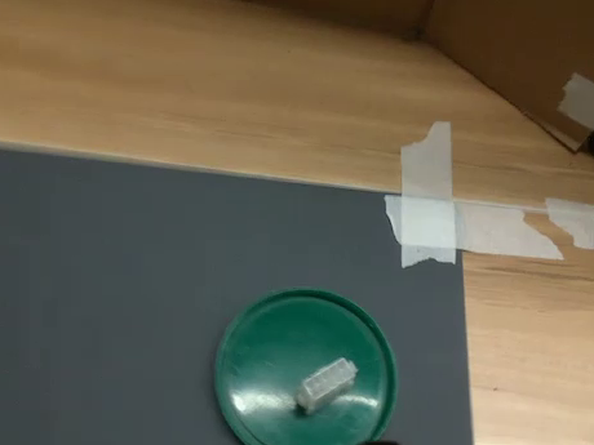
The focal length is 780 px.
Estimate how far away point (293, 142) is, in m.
0.444
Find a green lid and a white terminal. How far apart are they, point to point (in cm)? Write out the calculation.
Green lid: pixel (275, 357), depth ≈ 37.7 cm
White terminal: pixel (324, 385), depth ≈ 34.9 cm
Difference in the image plane ≈ 2.4 cm
Depth difference = 37.7 − 34.9 = 2.8 cm
Straight-line distance = √(difference in the image plane² + depth difference²) = √(2.4² + 2.8²) = 3.7 cm
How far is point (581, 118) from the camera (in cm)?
44.9
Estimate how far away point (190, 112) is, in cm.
44.4
